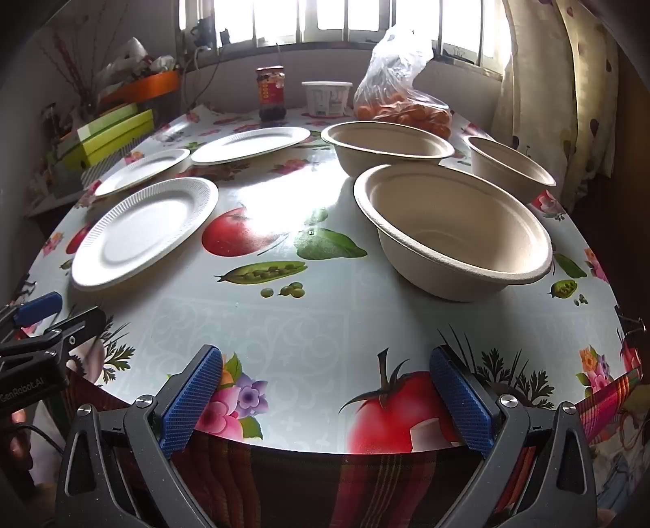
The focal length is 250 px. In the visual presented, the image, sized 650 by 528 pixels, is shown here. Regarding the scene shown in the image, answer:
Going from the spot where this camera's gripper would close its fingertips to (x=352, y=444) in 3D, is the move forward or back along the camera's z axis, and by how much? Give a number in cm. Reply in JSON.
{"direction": "back", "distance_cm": 4.4}

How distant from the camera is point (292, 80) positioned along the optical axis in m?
0.578

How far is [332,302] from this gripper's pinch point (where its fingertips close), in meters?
0.024

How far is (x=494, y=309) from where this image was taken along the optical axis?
5.18 inches

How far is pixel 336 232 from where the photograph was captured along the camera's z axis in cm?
18.3

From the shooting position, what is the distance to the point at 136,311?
13.2cm

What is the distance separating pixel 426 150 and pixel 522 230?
0.151 metres

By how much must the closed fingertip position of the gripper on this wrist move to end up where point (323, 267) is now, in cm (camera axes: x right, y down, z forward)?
(-0.2, -4.2, 2.9)

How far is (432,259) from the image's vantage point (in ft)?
0.308

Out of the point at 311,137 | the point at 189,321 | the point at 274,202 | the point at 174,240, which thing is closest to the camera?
the point at 189,321

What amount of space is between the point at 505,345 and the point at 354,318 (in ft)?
0.304

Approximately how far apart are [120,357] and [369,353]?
147mm

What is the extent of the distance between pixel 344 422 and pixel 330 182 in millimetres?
216

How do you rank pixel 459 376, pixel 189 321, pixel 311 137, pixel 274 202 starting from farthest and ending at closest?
pixel 311 137
pixel 274 202
pixel 189 321
pixel 459 376

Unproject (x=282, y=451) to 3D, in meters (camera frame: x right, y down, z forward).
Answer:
(-0.017, 0.072, 0.083)

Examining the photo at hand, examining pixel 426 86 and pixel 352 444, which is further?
pixel 426 86

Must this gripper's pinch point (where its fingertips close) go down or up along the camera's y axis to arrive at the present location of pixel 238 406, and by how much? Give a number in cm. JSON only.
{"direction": "down", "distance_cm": 2.2}

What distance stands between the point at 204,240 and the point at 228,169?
0.479 feet

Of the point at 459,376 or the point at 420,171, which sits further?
the point at 420,171

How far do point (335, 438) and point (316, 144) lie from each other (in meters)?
0.360

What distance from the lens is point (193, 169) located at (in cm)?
29.0

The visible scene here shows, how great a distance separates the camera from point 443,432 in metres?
0.085

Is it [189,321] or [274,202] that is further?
[274,202]

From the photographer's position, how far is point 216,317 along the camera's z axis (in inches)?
5.19

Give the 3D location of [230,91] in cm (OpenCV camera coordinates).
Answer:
(-30.1, -58.9, 59.5)

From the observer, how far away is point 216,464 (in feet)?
0.255

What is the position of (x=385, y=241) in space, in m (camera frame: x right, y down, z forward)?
(0.034, -0.020, 0.136)
